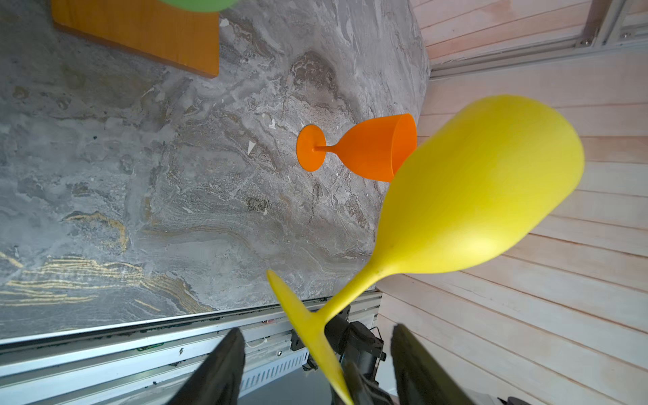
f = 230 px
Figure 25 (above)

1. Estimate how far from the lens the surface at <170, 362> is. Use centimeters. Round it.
The surface at <170, 362> sits about 28 centimeters away.
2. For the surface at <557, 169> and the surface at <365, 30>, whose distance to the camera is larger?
The surface at <365, 30> sits farther back.
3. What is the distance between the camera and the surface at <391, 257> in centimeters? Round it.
Looks like 13 centimeters.
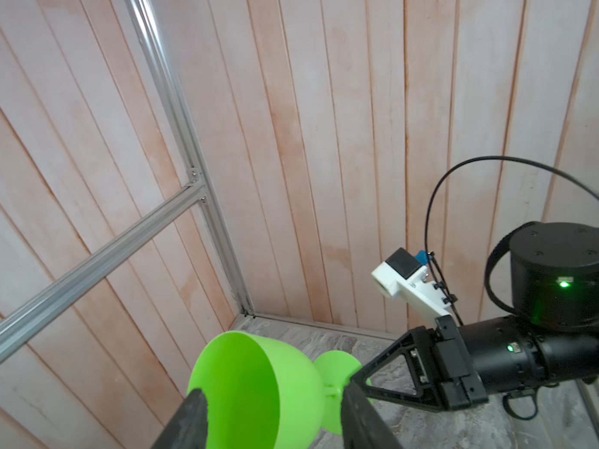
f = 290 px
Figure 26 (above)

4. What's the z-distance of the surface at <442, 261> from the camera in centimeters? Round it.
Its depth is about 60 centimeters.
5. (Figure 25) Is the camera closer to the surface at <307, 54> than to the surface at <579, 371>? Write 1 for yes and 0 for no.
1
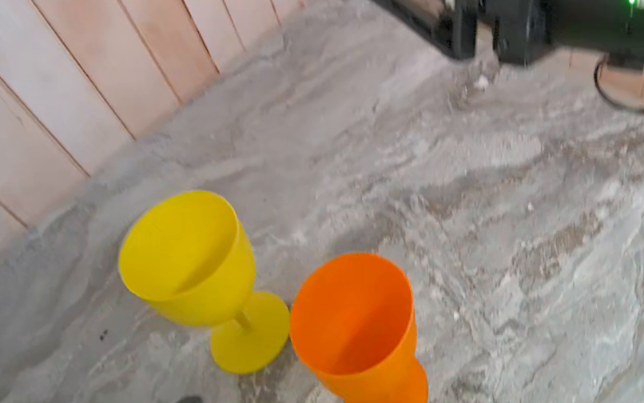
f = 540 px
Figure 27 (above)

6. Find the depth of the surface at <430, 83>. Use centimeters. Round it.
Roughly 70 centimeters.
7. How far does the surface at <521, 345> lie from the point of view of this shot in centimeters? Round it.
I'd estimate 51 centimeters.
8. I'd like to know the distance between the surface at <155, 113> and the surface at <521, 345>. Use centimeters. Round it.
54 centimeters
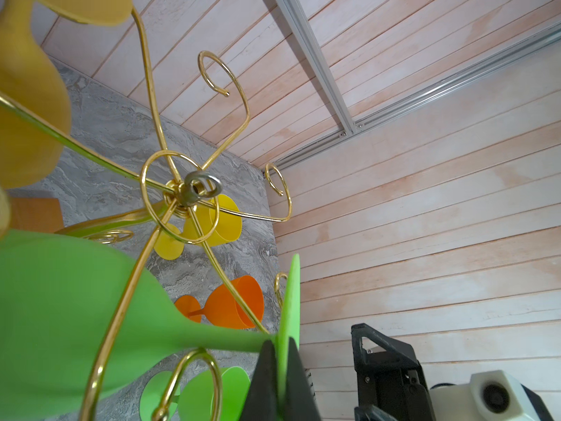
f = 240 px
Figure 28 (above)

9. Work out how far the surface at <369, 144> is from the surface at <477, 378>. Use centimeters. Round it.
Approximately 72 centimeters.
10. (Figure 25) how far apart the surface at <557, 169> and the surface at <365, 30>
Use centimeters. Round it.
It comes to 46 centimeters.
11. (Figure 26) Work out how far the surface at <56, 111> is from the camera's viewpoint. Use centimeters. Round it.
It's 41 centimeters away.
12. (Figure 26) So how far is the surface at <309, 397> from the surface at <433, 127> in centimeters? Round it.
44 centimeters or so.
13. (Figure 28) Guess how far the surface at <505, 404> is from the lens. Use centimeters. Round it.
It's roughly 18 centimeters from the lens.
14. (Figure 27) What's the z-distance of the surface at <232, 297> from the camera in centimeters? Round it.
Somewhere near 47 centimeters.
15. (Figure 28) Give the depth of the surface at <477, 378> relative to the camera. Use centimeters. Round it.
The surface at <477, 378> sits about 20 centimeters away.
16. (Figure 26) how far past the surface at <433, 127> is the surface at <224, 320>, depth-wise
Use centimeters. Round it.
My estimate is 28 centimeters.
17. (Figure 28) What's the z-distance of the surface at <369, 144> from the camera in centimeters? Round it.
That's 82 centimeters.
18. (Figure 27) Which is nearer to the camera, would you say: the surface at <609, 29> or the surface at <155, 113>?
The surface at <609, 29> is in front.
